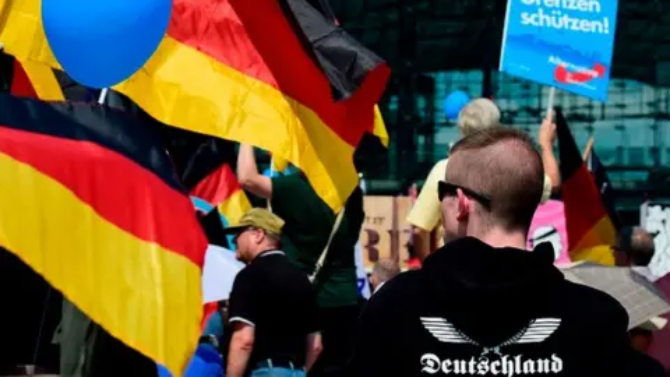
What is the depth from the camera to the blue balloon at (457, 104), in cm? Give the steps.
Edge pixels: (464, 91), (446, 117)
Real size across the view ≈ 33.4 cm
Size in the image = √((464 − 446)² + (117 − 91)²) = 32 px
Focal length ≈ 2610 px
Distance from the camera = focal length × real size / size in the image = 2610 × 33.4 / 32 = 2724.2 cm
